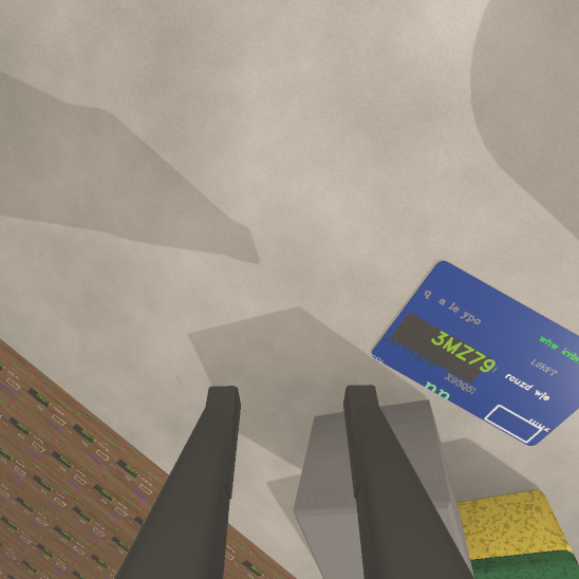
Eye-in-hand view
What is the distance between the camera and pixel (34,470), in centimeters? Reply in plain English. In camera coordinates, pixel (34,470) has a depth of 133 cm.
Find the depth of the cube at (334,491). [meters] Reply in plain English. The distance between the lens and the cube at (334,491) is 0.14 m.
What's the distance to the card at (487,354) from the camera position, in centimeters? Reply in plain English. From where the picture was taken, the card at (487,354) is about 16 cm away.
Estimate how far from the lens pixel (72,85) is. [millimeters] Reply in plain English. The camera is separated from pixel (72,85) by 156 mm.
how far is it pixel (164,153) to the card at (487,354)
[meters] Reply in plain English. Pixel (164,153) and the card at (487,354) are 0.16 m apart.
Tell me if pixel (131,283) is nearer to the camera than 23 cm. yes
